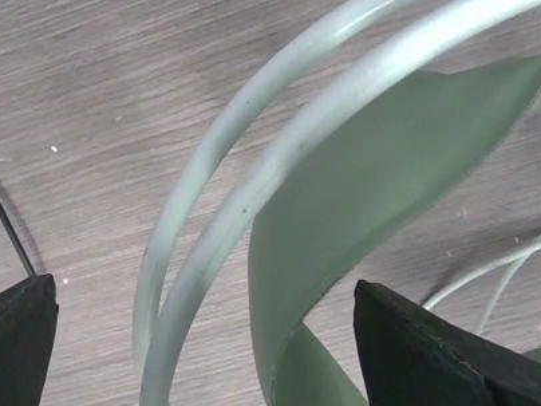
At what distance from the camera does the point at (122, 184) appear in centimeters? No need to be exact. Don't use digits.
Answer: twenty-nine centimetres
between the point at (450, 215) and the point at (281, 287) which is further from camera
Answer: the point at (450, 215)
Which is the more distant of the point at (138, 0) and the point at (115, 328)?
Answer: the point at (115, 328)
please estimate depth for the point at (537, 385)
(Unit: centimeters) No need to be exact. Don't use digits.
Answer: eight centimetres
Give the depth of the point at (164, 172) relative to the camera. (Unit: centimeters) No need to be exact. Don't use digits.
Answer: twenty-nine centimetres
